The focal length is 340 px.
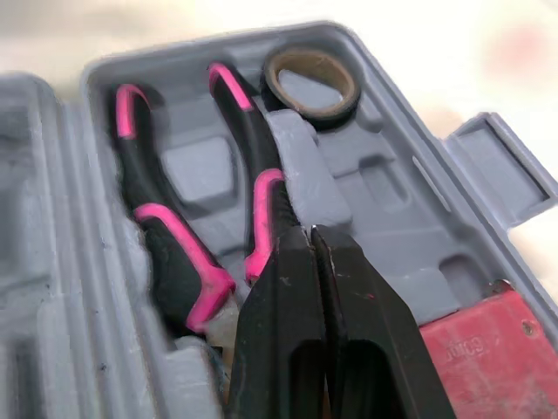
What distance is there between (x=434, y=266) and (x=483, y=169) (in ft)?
0.129

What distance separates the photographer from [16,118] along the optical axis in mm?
123

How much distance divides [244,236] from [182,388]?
50 millimetres

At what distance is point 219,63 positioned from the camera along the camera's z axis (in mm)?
144

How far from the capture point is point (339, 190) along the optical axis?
124mm

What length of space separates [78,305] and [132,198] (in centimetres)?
3.5

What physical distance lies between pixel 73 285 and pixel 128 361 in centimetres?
2.8

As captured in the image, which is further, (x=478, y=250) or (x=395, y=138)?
(x=395, y=138)

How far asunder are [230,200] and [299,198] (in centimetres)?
2.5

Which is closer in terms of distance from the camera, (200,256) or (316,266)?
(316,266)

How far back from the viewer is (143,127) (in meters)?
0.127

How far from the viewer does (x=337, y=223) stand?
0.384 feet

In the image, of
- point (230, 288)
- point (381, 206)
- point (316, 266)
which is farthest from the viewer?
point (381, 206)

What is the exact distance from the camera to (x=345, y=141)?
14.1 cm

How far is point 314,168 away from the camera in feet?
0.414

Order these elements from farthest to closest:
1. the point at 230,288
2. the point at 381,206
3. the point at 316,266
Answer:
the point at 381,206 > the point at 230,288 > the point at 316,266

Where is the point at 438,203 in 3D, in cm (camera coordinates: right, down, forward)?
(5.9, -0.2, 12.7)

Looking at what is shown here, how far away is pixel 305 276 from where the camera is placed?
0.223ft

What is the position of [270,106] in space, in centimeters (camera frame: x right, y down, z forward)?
(-0.4, -4.3, 14.5)

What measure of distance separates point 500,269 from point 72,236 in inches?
5.42

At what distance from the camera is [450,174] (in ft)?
0.418

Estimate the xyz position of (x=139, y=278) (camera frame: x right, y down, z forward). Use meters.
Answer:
(-0.041, 0.020, 0.101)

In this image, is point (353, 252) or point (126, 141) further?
point (126, 141)
